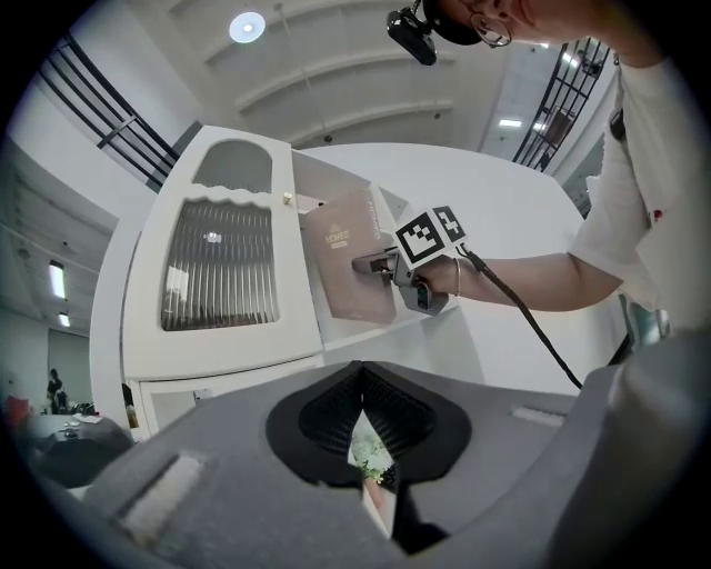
Which of these two is further from the camera: the surface at x=431, y=292, the surface at x=266, y=207? Tell me briefly.
The surface at x=266, y=207 is the farther one.
Depth reading at the surface at x=249, y=159? Tell me briefly.
Approximately 339 millimeters.
The book at x=353, y=273: more than 500 millimeters from the lens or not? True or false?
false
Identify whichever of the surface at x=339, y=256 and the surface at x=421, y=148 lies farther from the camera. Tell me briefly.
The more distant is the surface at x=421, y=148.
How far is it from the book at x=353, y=273 over to the surface at x=421, y=148? Tell me briefly.
Roughly 1841 millimeters in a straight line.
camera to the surface at x=338, y=213 distance pls
Tell me briefly.
Approximately 345 millimeters.
the depth at the surface at x=241, y=219? Tell me briefly.
Approximately 276 millimeters.
